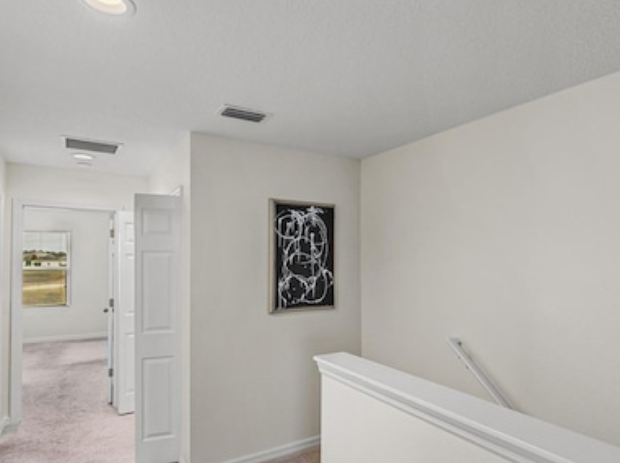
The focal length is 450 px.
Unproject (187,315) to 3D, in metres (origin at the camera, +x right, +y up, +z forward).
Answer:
(-0.81, -0.60, 3.14)

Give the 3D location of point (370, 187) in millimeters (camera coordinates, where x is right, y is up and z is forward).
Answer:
(531, 353, 3794)

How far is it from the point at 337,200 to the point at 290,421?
183cm

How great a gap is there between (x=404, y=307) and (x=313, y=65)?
1.92 meters

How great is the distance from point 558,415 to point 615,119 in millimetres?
1502

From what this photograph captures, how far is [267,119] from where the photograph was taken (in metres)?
2.92

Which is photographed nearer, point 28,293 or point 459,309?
point 459,309

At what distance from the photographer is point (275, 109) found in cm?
274

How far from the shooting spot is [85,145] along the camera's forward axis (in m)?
3.69

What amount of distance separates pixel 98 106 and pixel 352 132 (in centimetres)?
152

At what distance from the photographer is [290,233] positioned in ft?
11.5

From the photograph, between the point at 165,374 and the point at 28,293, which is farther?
the point at 28,293

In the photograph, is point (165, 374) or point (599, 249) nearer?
point (599, 249)

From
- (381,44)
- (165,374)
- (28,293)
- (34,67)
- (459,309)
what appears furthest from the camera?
(28,293)

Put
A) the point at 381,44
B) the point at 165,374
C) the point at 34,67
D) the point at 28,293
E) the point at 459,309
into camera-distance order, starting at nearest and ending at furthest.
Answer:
the point at 381,44
the point at 34,67
the point at 459,309
the point at 165,374
the point at 28,293

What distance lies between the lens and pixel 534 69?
2.07 metres

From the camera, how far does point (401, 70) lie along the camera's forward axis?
2.17 metres

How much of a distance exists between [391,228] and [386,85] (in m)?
1.40

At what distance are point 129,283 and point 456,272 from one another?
10.4 feet

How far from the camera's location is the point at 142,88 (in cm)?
249

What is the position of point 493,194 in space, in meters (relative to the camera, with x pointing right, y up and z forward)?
(1.12, 0.22, 2.63)

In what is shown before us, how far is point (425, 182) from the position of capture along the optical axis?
320 cm

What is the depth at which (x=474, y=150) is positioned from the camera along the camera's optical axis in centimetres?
280
